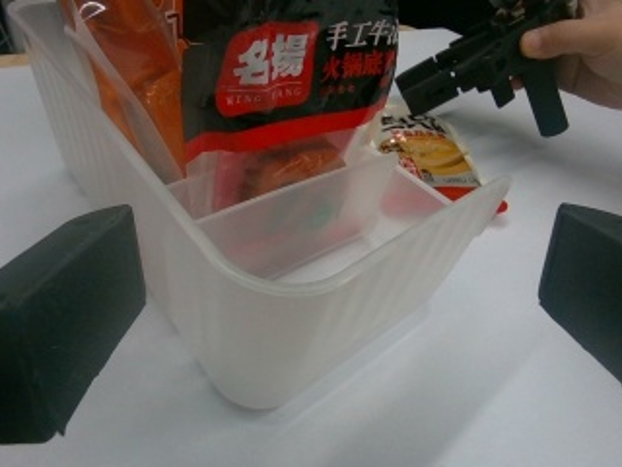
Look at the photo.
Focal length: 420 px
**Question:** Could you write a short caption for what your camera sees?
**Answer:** A translucent plastic bin holding food packets sits on a white table, while a hand holds a black device nearby.

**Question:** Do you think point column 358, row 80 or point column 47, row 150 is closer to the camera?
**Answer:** point column 358, row 80

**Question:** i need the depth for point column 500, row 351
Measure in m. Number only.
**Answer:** 0.216

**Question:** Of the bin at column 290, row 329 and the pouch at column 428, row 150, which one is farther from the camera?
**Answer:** pouch

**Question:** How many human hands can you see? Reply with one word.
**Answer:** One

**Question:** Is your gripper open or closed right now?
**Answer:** My gripper is open, with its two dark jaws well apart.

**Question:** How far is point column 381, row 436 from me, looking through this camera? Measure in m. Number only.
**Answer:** 0.173

